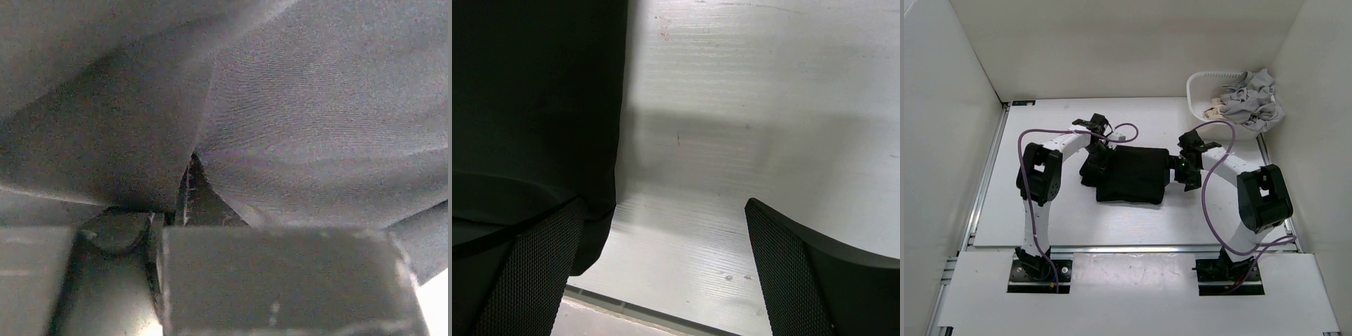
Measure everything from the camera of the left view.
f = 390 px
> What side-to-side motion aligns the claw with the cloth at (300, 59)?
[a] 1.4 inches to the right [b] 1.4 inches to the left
a
